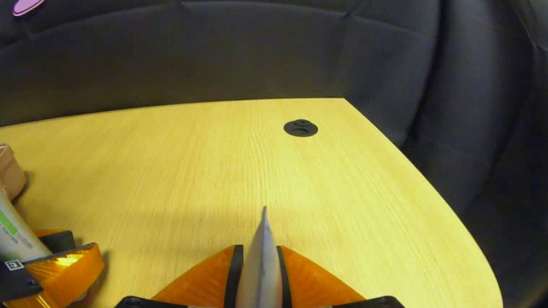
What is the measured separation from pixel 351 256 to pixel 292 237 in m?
0.055

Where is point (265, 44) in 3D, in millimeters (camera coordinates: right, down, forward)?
(-12, -219, 370)

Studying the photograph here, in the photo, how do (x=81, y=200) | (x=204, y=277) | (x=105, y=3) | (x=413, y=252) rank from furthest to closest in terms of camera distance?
1. (x=105, y=3)
2. (x=81, y=200)
3. (x=413, y=252)
4. (x=204, y=277)

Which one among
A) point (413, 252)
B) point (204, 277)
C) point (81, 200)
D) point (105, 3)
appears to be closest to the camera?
point (204, 277)

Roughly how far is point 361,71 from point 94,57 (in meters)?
0.537

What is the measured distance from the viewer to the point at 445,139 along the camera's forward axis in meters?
0.461

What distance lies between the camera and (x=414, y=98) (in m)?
0.498

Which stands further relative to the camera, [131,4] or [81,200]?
[131,4]

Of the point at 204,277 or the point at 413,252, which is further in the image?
the point at 413,252

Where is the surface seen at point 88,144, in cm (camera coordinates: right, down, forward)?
(-31.7, -1.7, 30.3)

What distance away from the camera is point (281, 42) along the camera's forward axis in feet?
1.219

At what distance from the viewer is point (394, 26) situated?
372mm

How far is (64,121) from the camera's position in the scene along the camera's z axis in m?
0.370

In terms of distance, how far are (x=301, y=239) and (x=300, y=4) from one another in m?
0.402

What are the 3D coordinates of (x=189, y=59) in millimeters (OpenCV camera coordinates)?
(-147, -191, 360)

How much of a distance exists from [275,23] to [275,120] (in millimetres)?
197

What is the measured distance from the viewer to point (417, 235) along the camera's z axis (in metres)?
0.183

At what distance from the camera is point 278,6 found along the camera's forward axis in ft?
1.051

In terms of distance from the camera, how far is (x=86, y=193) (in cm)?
21.3

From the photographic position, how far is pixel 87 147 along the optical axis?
0.296 m

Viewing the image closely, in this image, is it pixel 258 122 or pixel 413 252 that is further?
pixel 258 122

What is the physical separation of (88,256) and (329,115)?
1.347ft

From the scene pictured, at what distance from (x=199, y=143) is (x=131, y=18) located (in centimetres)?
27.9
